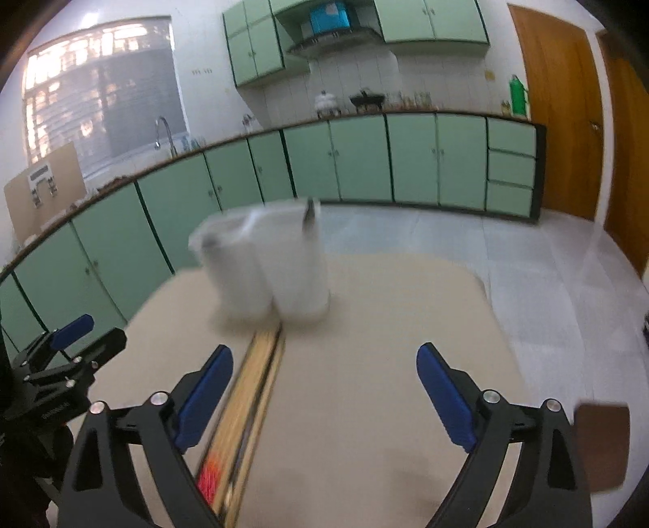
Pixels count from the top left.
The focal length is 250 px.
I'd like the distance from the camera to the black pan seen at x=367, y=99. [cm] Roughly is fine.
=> 164 cm
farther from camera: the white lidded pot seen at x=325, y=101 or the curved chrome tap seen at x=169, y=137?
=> the white lidded pot
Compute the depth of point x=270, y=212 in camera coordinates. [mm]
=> 279 mm
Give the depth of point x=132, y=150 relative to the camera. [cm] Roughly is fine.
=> 126 cm
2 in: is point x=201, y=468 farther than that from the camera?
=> yes
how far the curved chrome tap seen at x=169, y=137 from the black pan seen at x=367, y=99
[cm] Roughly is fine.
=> 159 cm
